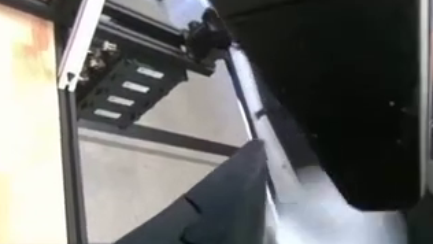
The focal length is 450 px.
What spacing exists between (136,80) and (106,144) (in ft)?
3.286

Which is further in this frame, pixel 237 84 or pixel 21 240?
pixel 237 84

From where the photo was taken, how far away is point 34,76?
55.6 cm

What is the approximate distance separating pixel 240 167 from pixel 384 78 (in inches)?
1.50

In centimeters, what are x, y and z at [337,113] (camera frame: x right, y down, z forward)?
(1.8, -0.1, 6.5)

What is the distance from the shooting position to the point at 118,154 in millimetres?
1721

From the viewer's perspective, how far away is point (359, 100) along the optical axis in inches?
2.46

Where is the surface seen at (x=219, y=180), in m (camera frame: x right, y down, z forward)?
(0.001, 0.011, 0.083)

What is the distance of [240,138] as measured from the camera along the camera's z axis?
7.648 ft

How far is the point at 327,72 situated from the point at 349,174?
2.2cm

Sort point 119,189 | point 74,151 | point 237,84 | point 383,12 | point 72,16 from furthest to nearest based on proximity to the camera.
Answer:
point 237,84 → point 119,189 → point 72,16 → point 74,151 → point 383,12

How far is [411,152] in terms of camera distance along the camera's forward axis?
0.224ft

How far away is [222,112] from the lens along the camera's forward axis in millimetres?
2360

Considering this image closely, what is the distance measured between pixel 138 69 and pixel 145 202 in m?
1.031

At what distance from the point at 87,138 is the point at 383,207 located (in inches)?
65.16

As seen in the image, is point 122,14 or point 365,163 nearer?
point 365,163

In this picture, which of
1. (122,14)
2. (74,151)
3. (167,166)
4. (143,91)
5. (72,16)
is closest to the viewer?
(74,151)

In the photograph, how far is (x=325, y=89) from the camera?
62 mm

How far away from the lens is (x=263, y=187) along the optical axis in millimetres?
91

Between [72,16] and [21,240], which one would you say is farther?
[72,16]

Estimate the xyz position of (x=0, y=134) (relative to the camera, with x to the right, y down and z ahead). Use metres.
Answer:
(-0.216, 0.012, 0.487)

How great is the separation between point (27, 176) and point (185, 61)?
1.111ft

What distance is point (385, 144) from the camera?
0.068 meters
